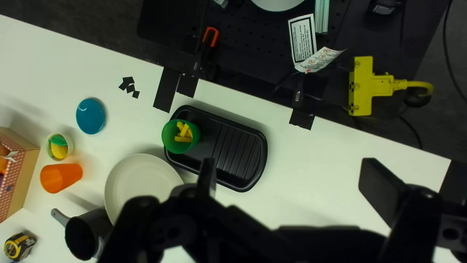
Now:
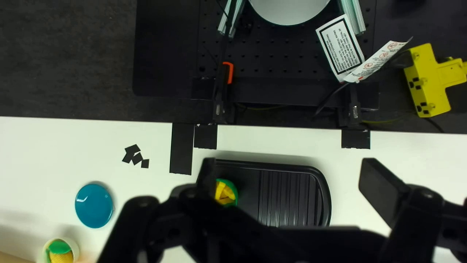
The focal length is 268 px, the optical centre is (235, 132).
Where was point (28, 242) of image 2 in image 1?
[36, 130]
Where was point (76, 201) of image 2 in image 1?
[78, 109]
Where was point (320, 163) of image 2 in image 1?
[267, 130]
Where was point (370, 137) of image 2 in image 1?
[313, 121]
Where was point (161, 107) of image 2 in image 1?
[175, 50]
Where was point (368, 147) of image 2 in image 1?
[309, 128]
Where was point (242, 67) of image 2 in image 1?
[226, 36]
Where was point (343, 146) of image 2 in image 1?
[290, 122]
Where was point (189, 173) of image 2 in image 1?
[168, 111]
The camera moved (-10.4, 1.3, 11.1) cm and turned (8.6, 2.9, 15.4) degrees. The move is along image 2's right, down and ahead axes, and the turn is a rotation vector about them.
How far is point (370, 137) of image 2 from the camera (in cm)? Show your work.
In image 1: (313, 121)
Lens distortion: small
With the camera's turn undone = (313, 121) rotated by (-8.6, -2.9, -15.4) degrees = (298, 142)
Shift in x = 298 - 370 = -72 px
Pixels from centre = 298 - 235 = 63 px
Depth = (focal length * move right - pixels from centre * move ahead) / shift = (268 * (-10.4) - 63 * 11.1) / (-72) = (-2787.2 - 699.3) / (-72) = -3486.5 / (-72) = 48.4 cm
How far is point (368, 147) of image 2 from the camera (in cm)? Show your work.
In image 1: (309, 128)
Lens distortion: small
With the camera's turn undone = (309, 128) rotated by (-8.6, -2.9, -15.4) degrees = (297, 150)
Shift in x = 297 - 368 = -71 px
Pixels from centre = 297 - 235 = 62 px
Depth = (focal length * move right - pixels from centre * move ahead) / shift = (268 * (-10.4) - 62 * 11.1) / (-71) = (-2787.2 - 688.2) / (-71) = -3475.4 / (-71) = 48.9 cm
